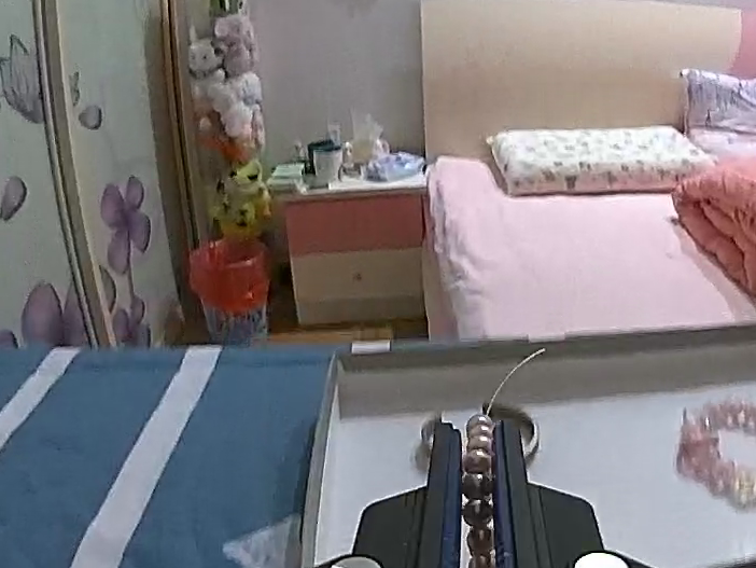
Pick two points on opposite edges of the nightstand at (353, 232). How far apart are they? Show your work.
Actual size: about 46.3 cm
Edges: (351, 179), (358, 321)
Size in pixels = sqrt((358 - 351)^2 + (321 - 179)^2) = 142 px
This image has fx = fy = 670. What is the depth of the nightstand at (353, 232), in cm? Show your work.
Distance from the camera = focal length * actual size / size in pixels = 670 * 46.3 / 142 = 218.5 cm
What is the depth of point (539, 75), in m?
2.195
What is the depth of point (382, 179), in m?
2.046
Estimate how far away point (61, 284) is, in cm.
136.3
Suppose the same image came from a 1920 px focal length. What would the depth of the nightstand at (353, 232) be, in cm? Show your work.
Distance from the camera = focal length * actual size / size in pixels = 1920 * 46.3 / 142 = 626.0 cm
